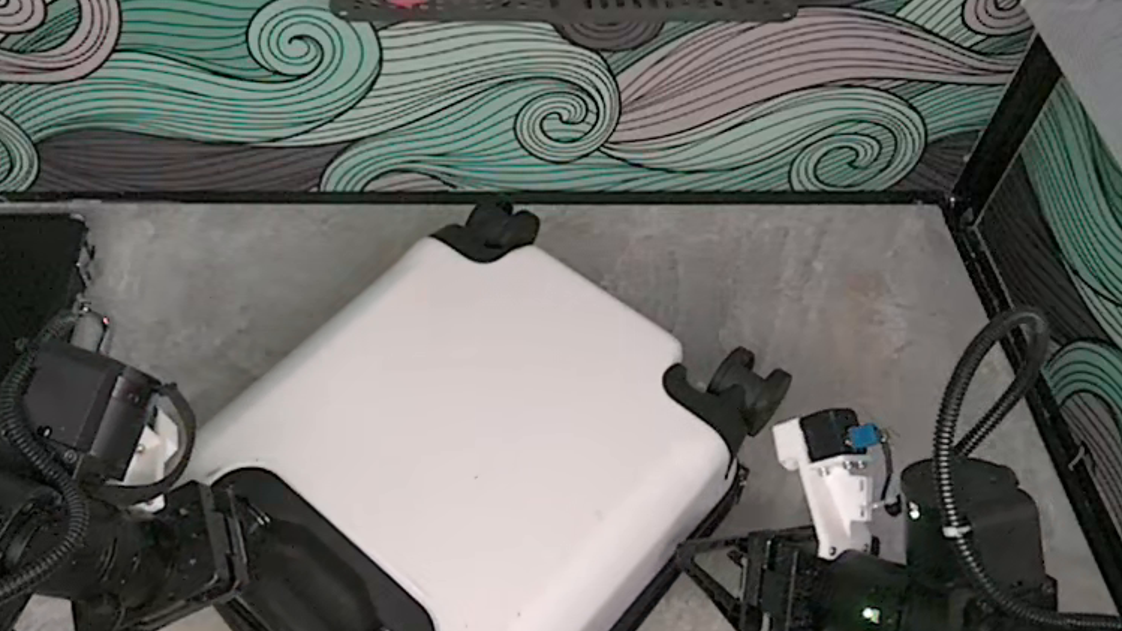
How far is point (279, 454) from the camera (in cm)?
79.3
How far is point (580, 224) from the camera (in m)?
1.218
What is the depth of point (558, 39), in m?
1.134
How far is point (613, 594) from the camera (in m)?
0.728
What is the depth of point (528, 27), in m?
1.156
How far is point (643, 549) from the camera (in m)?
0.749
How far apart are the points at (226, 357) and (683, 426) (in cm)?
49.3
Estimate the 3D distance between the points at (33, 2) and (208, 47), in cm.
17.7
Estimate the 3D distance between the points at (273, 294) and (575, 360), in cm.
42.6
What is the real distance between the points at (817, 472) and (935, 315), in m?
0.535
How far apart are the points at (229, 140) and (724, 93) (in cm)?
54.7
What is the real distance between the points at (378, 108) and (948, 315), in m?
0.639
